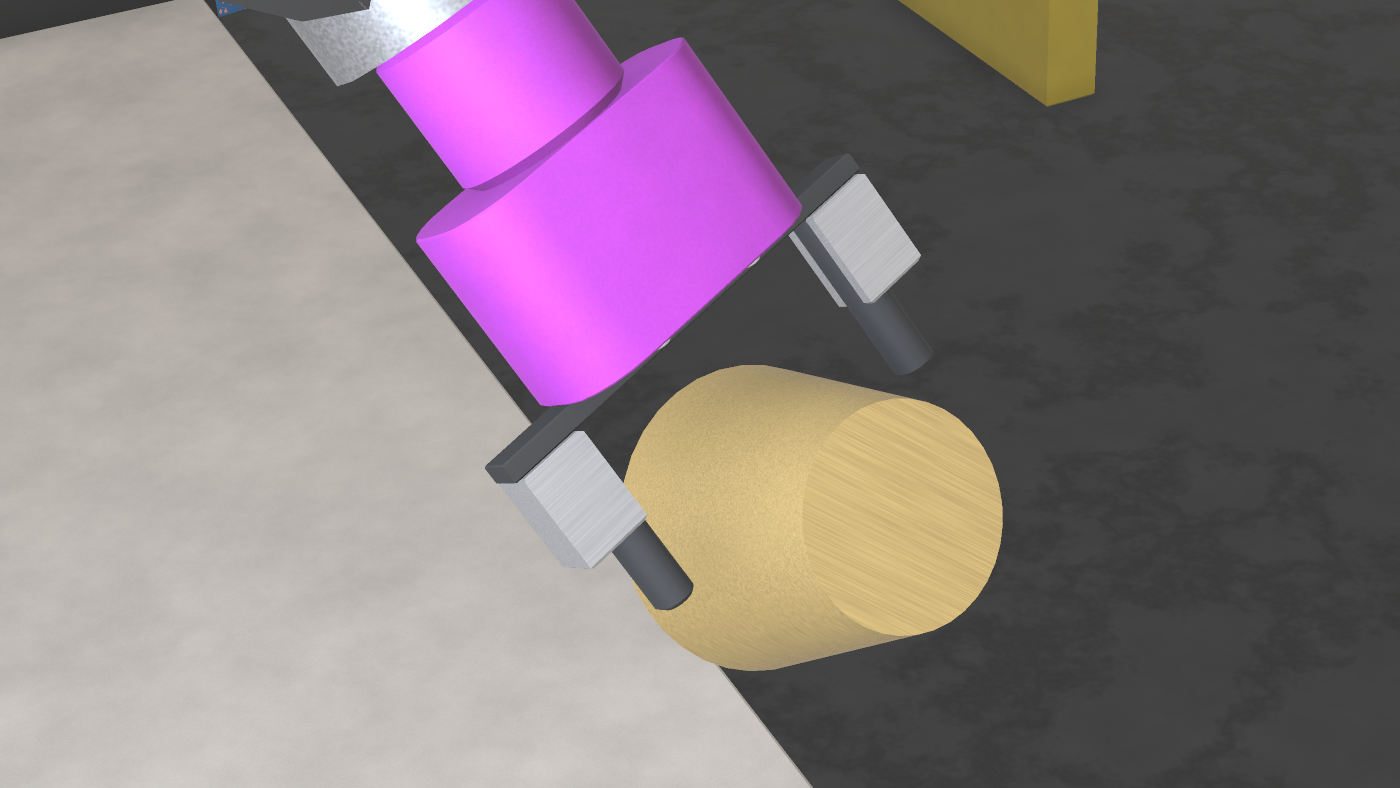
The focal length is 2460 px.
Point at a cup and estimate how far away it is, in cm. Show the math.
Location: (812, 515)
Opposite edges: (803, 373), (826, 656)
Apparent span = √((826 − 803)² + (656 − 373)²) = 284 px
True span ≈ 7.6 cm
Depth = focal length × true span / apparent span = 2460 × 7.6 / 284 = 65.8 cm
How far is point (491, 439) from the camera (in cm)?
131.1
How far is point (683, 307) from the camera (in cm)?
61.8
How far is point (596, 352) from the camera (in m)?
0.609
